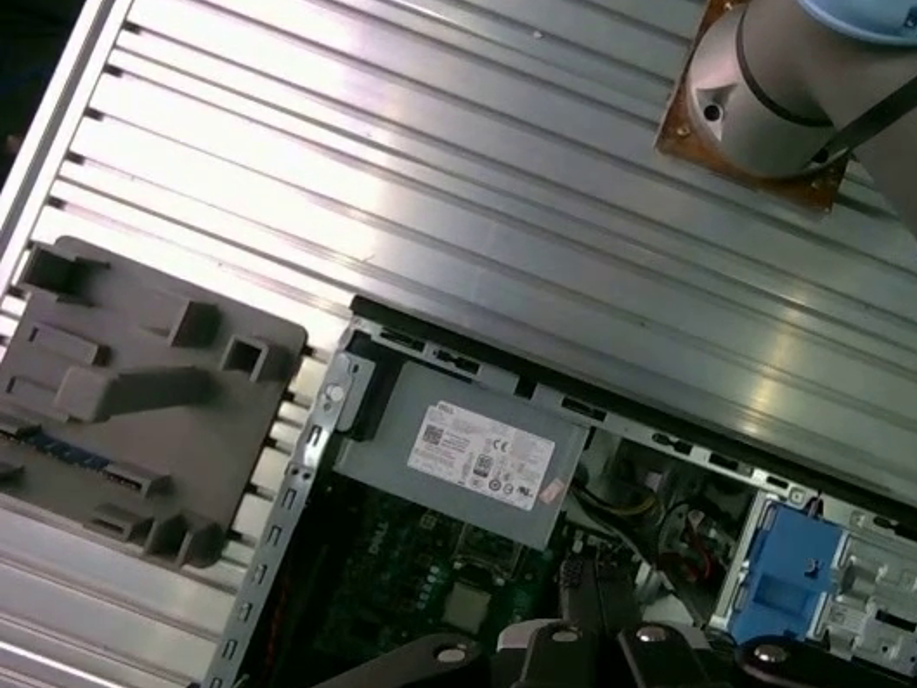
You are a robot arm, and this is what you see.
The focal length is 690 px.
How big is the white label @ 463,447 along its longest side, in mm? 78 millimetres
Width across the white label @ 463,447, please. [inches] 1.6 inches
